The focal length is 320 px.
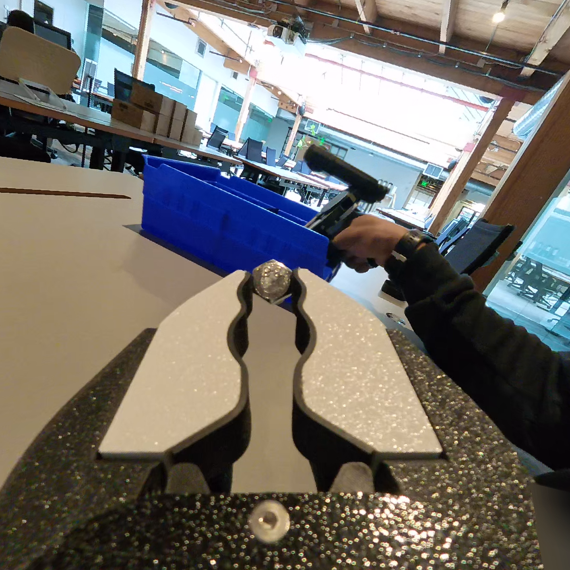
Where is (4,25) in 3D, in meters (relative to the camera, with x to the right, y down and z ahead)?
(-1.681, -1.537, 1.960)

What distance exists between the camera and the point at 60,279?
290 millimetres

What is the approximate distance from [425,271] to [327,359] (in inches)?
15.54

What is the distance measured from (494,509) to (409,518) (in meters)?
0.02

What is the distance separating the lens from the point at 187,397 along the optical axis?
0.238ft

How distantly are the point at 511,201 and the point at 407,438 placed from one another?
174.5 cm

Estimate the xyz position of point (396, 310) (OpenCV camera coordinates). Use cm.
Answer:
(20.9, 5.1, 61.8)

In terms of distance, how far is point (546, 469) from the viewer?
1.099 ft

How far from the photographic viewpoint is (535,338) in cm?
41.0

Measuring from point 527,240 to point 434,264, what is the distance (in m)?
5.33

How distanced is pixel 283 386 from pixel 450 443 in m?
0.22

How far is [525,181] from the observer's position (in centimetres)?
144.3

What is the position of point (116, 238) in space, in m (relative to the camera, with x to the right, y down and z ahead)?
(-0.221, -0.060, 0.420)

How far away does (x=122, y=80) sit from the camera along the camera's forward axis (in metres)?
2.61

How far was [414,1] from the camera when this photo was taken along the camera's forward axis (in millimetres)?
4649

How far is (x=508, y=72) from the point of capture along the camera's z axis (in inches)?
192.41

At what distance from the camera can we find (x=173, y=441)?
63 mm

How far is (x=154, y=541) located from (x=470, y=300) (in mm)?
461
